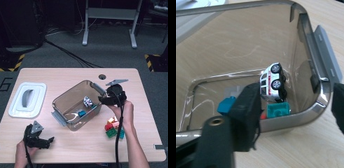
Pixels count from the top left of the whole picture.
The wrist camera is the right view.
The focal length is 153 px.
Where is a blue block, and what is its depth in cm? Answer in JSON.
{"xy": [226, 105], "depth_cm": 23.2}
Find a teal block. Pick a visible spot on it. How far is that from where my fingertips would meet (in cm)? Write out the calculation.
Where the fingertips would meet: pixel (295, 92), depth ≈ 11.2 cm
Teal block: pixel (279, 109), depth ≈ 23.0 cm
Ahead = object depth − fingertip depth = 23.0 − 11.2 = 11.8 cm
Right of the fingertips ≈ -1.5 cm
Down from the fingertips ≈ 3.2 cm
Total distance = √(ahead² + right² + down²) = √(11.8² + (-1.5)² + 3.2²) = 12.3 cm
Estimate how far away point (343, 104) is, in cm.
8.6
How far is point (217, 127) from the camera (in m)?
0.07
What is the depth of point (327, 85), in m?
0.14
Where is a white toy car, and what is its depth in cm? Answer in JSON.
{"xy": [272, 81], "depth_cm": 23.5}
